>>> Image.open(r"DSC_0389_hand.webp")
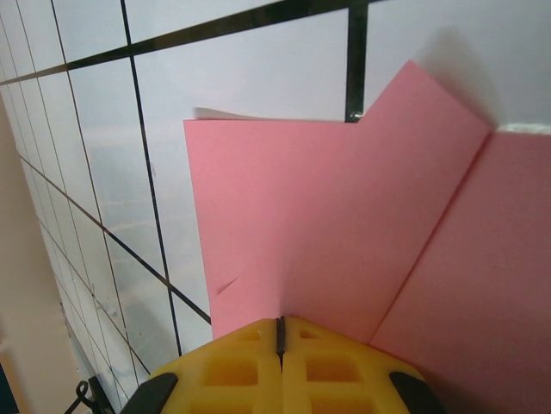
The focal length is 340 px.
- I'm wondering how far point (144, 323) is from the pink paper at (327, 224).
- 18.1 cm
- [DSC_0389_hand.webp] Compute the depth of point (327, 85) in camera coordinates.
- 6.4 cm
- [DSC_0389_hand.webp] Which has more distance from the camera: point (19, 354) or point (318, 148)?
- point (19, 354)
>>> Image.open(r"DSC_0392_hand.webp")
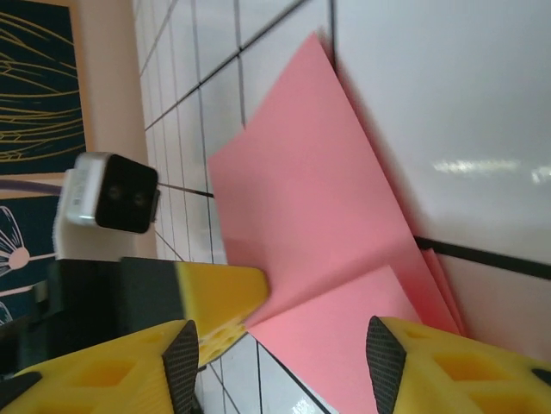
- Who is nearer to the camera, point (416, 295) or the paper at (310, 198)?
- point (416, 295)
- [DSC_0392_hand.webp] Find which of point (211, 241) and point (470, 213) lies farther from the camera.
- point (211, 241)
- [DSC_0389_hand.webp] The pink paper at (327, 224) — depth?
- 7.3 cm
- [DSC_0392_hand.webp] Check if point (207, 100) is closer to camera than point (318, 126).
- no
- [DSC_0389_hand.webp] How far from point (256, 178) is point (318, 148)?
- 2.3 cm
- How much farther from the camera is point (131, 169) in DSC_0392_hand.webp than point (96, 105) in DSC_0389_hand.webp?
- 2.6 cm
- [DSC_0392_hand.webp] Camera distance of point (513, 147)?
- 8.2 cm
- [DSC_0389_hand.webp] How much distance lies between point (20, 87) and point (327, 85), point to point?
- 40.1 cm
